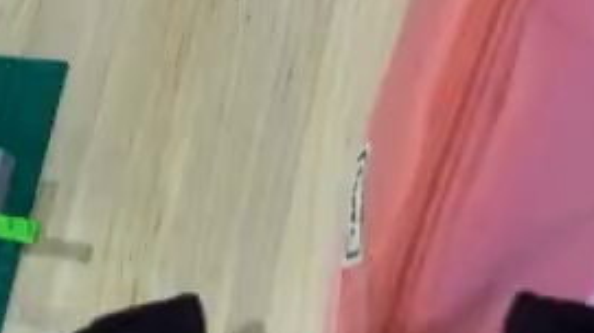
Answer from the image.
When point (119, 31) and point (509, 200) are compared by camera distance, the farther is point (119, 31).
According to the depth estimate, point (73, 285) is 31.4 centimetres from the camera.
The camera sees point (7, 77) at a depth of 35.0 centimetres.
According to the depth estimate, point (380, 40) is 32.0 centimetres from the camera.
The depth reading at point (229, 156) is 31.8 centimetres.
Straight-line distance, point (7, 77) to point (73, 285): 10.3 centimetres.
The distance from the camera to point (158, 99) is 33.2 centimetres.
